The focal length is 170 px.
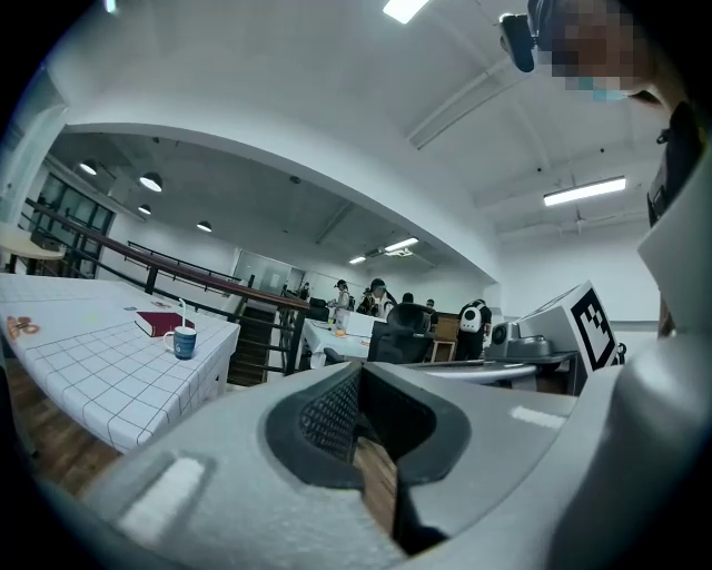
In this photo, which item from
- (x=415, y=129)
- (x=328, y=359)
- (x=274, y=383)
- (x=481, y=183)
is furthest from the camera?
(x=481, y=183)

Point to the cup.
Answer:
[185, 341]

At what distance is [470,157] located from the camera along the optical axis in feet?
6.141

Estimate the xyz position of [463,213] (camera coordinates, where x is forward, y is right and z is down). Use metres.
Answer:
(2.318, 1.683, -1.092)

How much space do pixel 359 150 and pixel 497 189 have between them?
248.4 centimetres

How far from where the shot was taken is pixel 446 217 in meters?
2.094

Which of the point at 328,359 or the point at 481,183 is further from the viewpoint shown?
the point at 481,183

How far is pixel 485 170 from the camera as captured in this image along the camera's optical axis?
6.447 ft

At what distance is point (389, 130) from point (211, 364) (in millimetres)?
2824

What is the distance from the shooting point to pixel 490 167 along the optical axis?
73.75 inches

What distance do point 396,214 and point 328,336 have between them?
1.419 metres

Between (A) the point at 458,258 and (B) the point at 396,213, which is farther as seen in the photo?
(A) the point at 458,258

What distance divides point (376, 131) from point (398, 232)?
3115 mm

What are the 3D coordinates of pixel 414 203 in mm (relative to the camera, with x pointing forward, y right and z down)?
(1827, 668, -928)

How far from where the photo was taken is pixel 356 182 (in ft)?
4.925

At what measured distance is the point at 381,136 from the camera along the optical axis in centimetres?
169.5

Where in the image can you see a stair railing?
[167,277]

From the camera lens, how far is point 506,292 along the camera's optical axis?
8.976 feet

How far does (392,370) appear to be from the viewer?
9.1 cm
